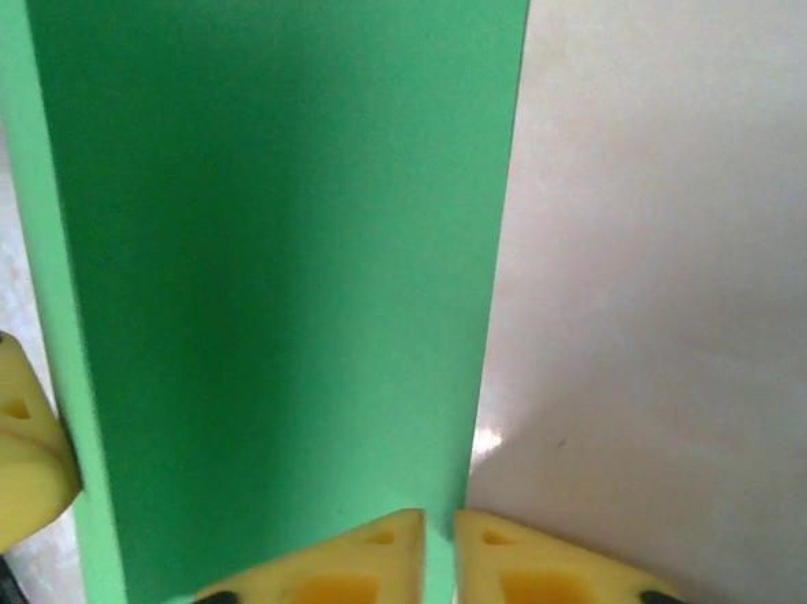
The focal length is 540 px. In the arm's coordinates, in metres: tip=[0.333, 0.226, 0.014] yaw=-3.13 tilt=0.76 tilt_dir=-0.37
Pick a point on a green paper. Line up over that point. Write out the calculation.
Green paper: pixel (333, 331)
Where the gripper would land: (453, 529)
Offset right in the picture ≈ -0.026 m
Offset up in the picture ≈ 0.033 m
Picture right, in the arm's axes = (cos(yaw), sin(yaw)) = (cos(-3.13), sin(-3.13)) = (-1.000, -0.012)
Picture up, in the arm's axes = (-sin(yaw), cos(yaw)) = (0.012, -1.000)
Move = offset right × picture right + offset up × picture up = -0.026 × (-1.000, -0.012) + 0.033 × (0.012, -1.000) = (0.026, -0.033) m
Goal = tip + move = (0.333, 0.226) + (0.026, -0.033) = (0.359, 0.193) m
Distance to move = √(0.026² + (-0.033)²) = 0.042 m
Already lined up (within 0.02 m)? 0.042 ≥ 0.02, so no
